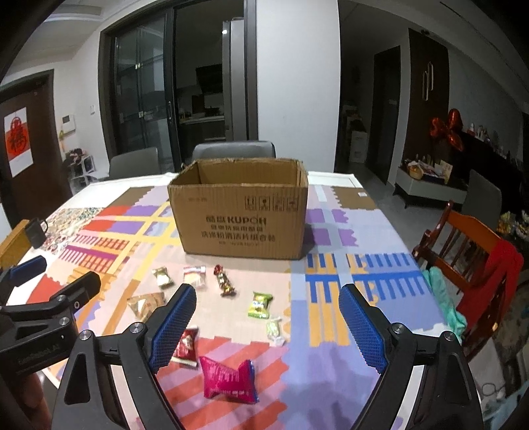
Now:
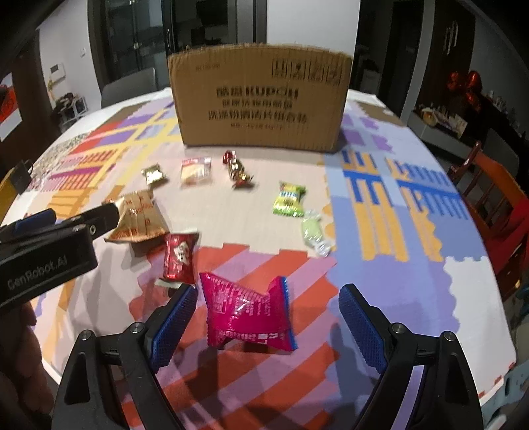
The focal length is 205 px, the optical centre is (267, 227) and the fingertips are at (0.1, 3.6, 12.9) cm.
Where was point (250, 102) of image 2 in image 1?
[232, 227]
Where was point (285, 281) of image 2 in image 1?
[251, 362]
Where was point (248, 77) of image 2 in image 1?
[228, 209]
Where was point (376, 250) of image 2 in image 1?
[321, 339]
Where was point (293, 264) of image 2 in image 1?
[259, 351]
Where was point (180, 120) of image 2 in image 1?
[180, 234]
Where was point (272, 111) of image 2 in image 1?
[248, 234]
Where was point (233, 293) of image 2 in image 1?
[218, 368]
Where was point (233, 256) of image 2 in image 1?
[220, 345]
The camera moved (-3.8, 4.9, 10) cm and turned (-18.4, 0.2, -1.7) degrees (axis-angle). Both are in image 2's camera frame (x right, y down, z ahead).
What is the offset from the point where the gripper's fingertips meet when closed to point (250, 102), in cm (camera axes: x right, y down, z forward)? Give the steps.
Same point in image 1: (232, 227)
Lens distortion: too large to triangulate
Depth by eye: about 22.3 cm
Right of the camera: about -2.1 cm
Down from the camera: about -15.9 cm
From the fingertips = (right, down, depth) - fingertips = (-2.1, -15.9, 22.3) - (0.1, 3.6, 12.9) = (-2.2, -19.5, 9.4) cm
Between the fingers? no
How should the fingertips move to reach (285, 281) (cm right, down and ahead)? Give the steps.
Same point in image 1: (251, 362)
Lens distortion: too large to triangulate
Depth by eye: about 14.6 cm
Right of the camera = (x - centre x) * depth / focal length = (285 - 267) * 14.6 / 205 = 1.3 cm
Down from the camera = (y - centre y) * depth / focal length = (281 - 227) * 14.6 / 205 = 3.8 cm
From the fingertips = (right, down, depth) - fingertips = (1.3, 3.8, 14.6) - (0.1, 3.6, 12.9) = (1.2, 0.2, 1.7) cm
Between the fingers? no
